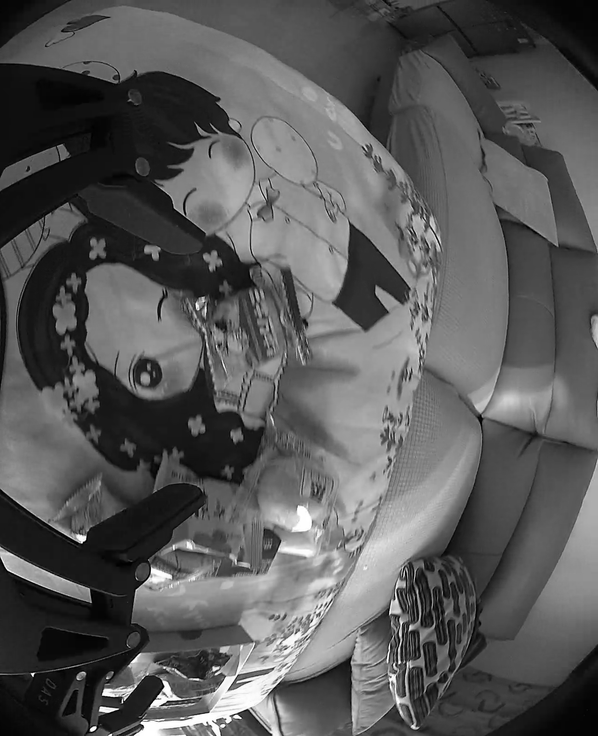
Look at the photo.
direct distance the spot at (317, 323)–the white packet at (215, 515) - 0.16 m
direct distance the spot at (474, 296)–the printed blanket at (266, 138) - 0.51 m
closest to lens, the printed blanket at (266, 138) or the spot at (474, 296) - the printed blanket at (266, 138)
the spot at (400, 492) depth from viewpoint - 0.36 m
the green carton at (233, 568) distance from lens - 0.18 m
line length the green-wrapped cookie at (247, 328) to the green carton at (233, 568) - 0.18 m
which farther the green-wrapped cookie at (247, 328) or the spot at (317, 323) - the spot at (317, 323)
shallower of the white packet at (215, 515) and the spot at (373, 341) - the white packet at (215, 515)
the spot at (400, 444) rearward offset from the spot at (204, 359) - 0.15 m
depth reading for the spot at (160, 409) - 0.16 m
